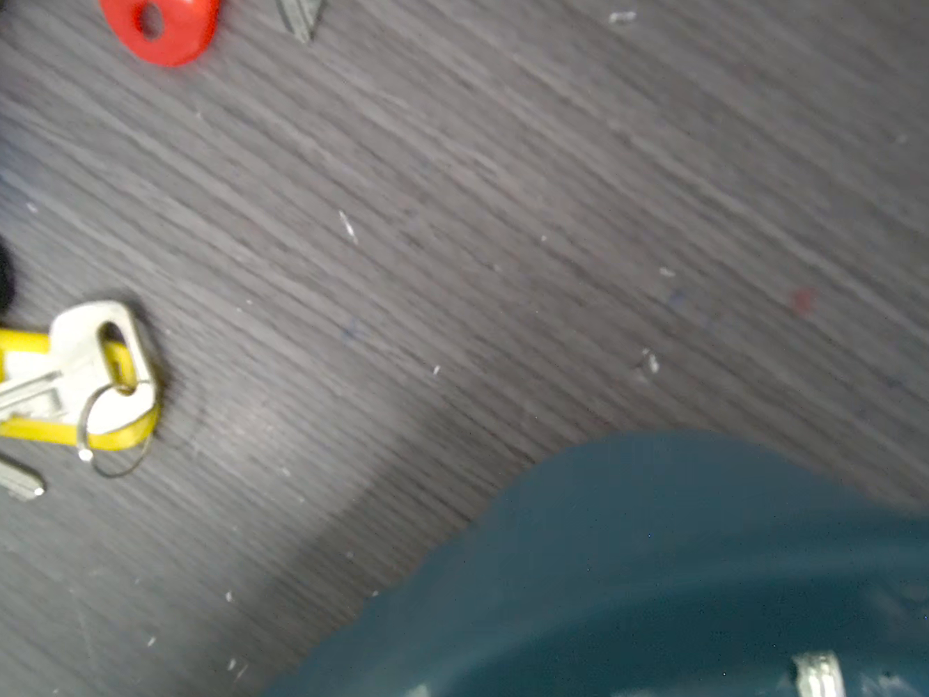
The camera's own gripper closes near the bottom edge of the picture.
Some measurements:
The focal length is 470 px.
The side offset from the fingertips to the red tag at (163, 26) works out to 54mm to the left.
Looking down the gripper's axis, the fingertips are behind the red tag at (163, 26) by 41mm.
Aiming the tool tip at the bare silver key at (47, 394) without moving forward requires 88mm to the left and 45mm up.
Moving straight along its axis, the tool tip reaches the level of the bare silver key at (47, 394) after 26mm.
